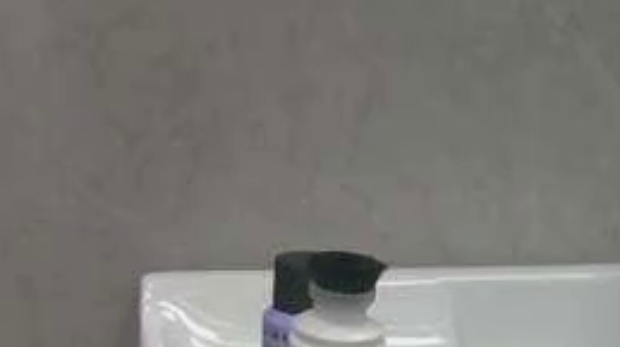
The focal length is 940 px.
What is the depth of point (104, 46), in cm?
59.0
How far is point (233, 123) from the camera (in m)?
0.607
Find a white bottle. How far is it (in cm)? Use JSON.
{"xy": [336, 338], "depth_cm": 35.9}
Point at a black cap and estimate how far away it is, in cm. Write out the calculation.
Pixel: (345, 274)
Opposite edges: (310, 272), (381, 272)
Apparent size = 381 - 310 = 71 px
True size ≈ 2.7 cm
Depth = focal length × true size / apparent size = 940 × 2.7 / 71 = 35.7 cm
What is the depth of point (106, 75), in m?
0.595
